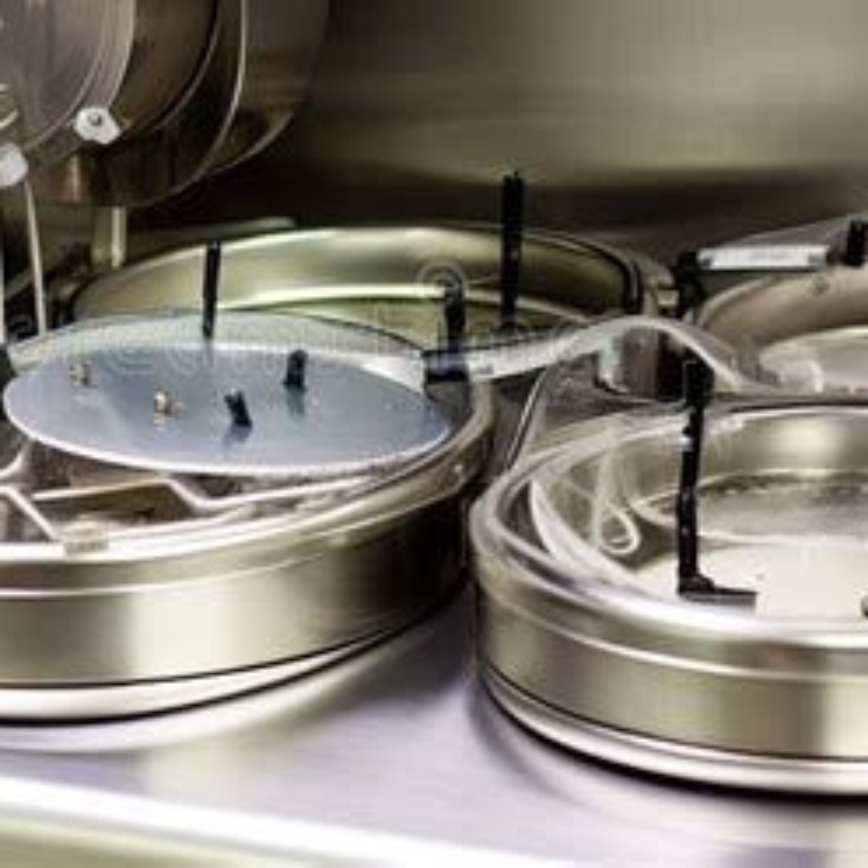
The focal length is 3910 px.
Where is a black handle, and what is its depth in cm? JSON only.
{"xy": [512, 246], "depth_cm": 199.3}
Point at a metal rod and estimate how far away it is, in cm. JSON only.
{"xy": [691, 470], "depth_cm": 167.7}
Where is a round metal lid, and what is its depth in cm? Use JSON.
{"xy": [225, 411], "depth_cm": 176.2}
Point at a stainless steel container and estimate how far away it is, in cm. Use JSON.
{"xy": [71, 551], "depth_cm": 162.1}
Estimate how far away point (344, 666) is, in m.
1.669
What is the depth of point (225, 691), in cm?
164.1
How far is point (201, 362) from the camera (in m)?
1.830
